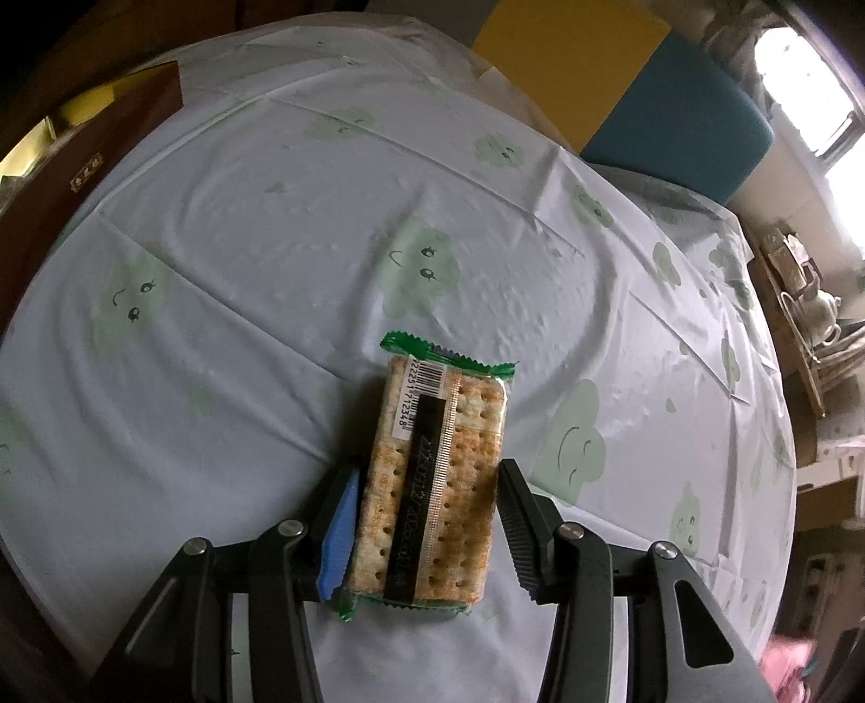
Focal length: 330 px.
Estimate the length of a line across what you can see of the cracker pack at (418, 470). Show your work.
True size ~ 4.2 cm
Edge pixels: (370, 464), (495, 482)
Size in the image = sqrt((495 - 370)**2 + (482 - 464)**2) = 126 px
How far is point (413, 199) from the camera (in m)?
0.18
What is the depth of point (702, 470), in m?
0.18
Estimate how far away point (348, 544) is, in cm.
8.7
